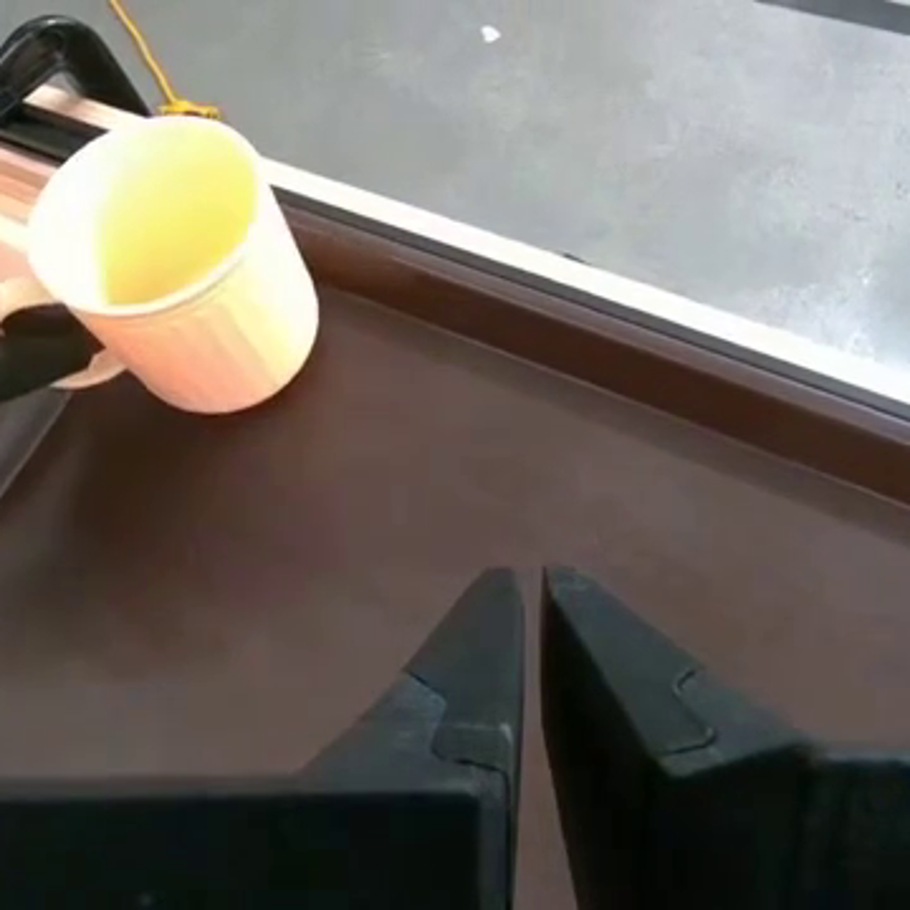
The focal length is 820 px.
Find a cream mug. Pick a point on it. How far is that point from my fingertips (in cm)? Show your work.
Where the fingertips would meet: at (525, 595), depth ≈ 10.9 cm
Cream mug: at (163, 254), depth ≈ 31.5 cm
Forward = object depth - fingertip depth = 31.5 - 10.9 = 20.6 cm
Right of the fingertips ≈ -11.9 cm
Down from the fingertips ≈ -9.6 cm
Total distance = √(forward² + right² + down²) = √(20.6² + (-11.9)² + (-9.6)²) = 25.7 cm
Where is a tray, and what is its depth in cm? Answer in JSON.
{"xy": [195, 572], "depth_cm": 32.7}
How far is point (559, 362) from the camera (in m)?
0.337
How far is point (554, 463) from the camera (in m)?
0.325
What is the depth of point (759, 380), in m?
0.307
